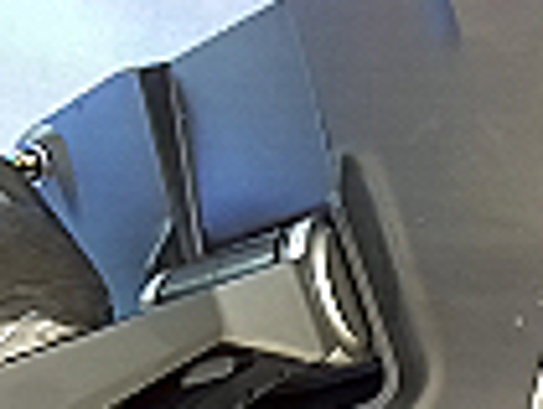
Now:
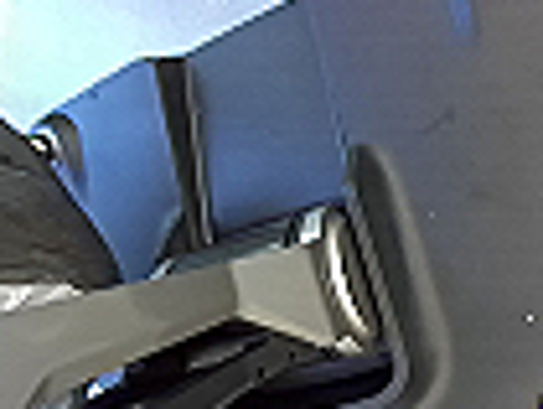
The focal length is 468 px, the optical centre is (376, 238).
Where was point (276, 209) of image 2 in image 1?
[267, 217]
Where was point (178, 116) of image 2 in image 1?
[163, 126]
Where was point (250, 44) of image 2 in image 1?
[235, 49]
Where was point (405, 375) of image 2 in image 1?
[395, 382]
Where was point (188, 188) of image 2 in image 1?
[178, 200]
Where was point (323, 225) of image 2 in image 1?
[308, 239]
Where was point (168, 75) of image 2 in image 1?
[152, 84]
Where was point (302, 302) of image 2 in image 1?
[290, 322]
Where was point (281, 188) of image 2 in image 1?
[271, 197]
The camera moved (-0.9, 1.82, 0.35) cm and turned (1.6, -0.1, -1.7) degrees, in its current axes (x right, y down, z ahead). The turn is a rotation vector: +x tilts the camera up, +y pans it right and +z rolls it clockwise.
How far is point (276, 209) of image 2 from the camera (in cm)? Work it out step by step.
Same point in image 1: (267, 217)
Lens distortion: small
Corrected for the turn = (267, 217) rotated by (-1.6, 0.1, 1.7) degrees = (268, 227)
Disparity in y = 227 - 209 = 18 px
Pixels from centre = 227 - 238 = -11 px
Depth = (focal length * move down - pixels from centre * move ahead) / disparity = (468 * 1.82 - (-11) * 0.35) / 18 = (851.76 - (-3.85)) / 18 = 855.61 / 18 = 47.5 cm
